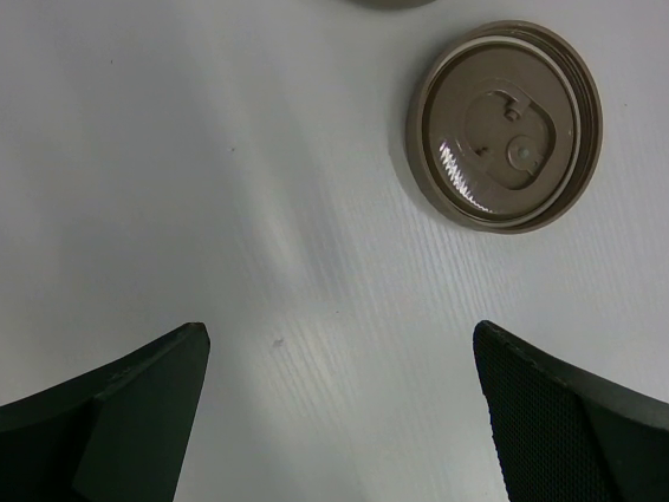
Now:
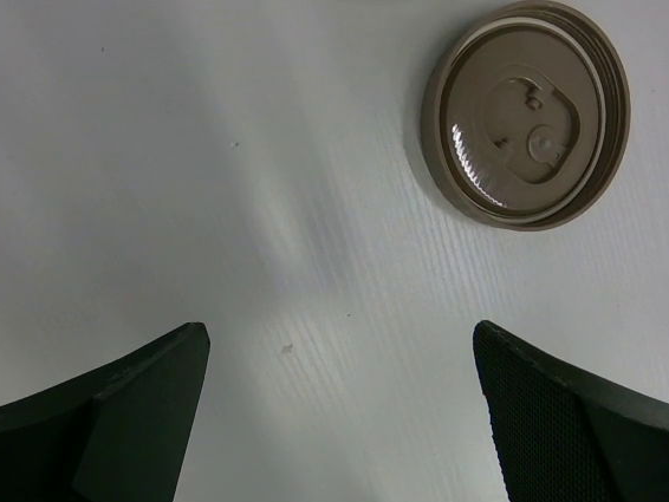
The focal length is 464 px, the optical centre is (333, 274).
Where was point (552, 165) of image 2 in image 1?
[530, 173]
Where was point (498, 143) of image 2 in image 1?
[478, 152]
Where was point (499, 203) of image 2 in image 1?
[481, 208]
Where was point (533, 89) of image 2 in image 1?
[511, 101]
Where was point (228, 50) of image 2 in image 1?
[226, 64]
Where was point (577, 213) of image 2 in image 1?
[554, 217]
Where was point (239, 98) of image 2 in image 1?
[235, 108]
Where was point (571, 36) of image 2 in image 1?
[545, 53]
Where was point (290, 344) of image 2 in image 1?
[281, 339]
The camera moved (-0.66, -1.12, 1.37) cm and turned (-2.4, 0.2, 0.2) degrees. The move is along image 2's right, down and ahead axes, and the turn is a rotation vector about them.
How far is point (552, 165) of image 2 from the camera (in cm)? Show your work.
In image 1: (530, 173)
Lens distortion: small
Corrected for the turn = (530, 173) rotated by (2.4, -0.2, -0.2) degrees = (530, 152)
Parallax in x = 530 - 552 = -22 px
Pixels from centre = 530 - 333 = 197 px
Depth = (focal length * move right - pixels from centre * move ahead) / parallax = (464 * (-0.66) - 197 * 1.37) / (-22) = (-306.24 - 269.89) / (-22) = -576.13 / (-22) = 26.2 cm
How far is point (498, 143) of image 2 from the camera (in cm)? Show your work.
In image 1: (478, 152)
Lens distortion: small
Corrected for the turn = (478, 152) rotated by (2.4, -0.2, -0.2) degrees = (477, 131)
Parallax in x = 477 - 498 = -21 px
Pixels from centre = 477 - 333 = 144 px
Depth = (focal length * move right - pixels from centre * move ahead) / parallax = (464 * (-0.66) - 144 * 1.37) / (-21) = (-306.24 - 197.28) / (-21) = -503.52 / (-21) = 24.0 cm
